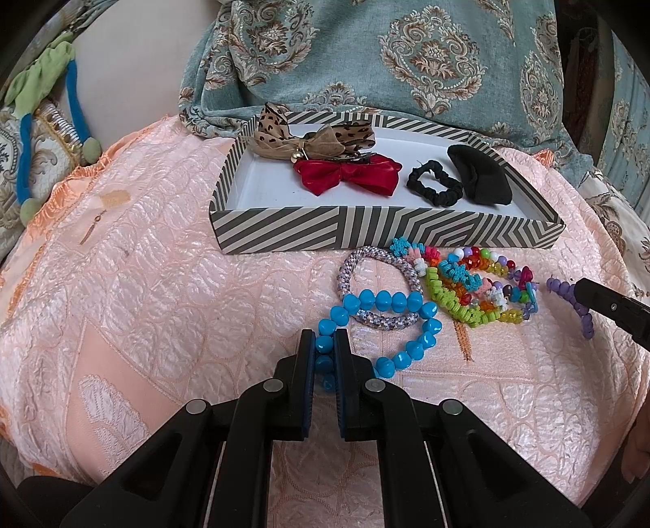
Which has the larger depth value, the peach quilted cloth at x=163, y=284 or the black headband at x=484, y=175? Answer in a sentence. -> I'd go with the black headband.
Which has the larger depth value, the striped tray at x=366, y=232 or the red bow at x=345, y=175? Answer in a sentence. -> I'd go with the red bow.
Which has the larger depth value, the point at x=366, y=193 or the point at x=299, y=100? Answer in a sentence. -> I'd go with the point at x=299, y=100.
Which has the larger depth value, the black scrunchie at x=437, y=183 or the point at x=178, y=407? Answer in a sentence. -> I'd go with the black scrunchie at x=437, y=183.
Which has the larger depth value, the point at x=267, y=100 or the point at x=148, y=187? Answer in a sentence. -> I'd go with the point at x=267, y=100.
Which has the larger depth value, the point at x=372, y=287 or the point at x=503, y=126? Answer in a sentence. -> I'd go with the point at x=503, y=126.
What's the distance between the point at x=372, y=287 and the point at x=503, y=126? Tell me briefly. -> Just about 49.2 centimetres.
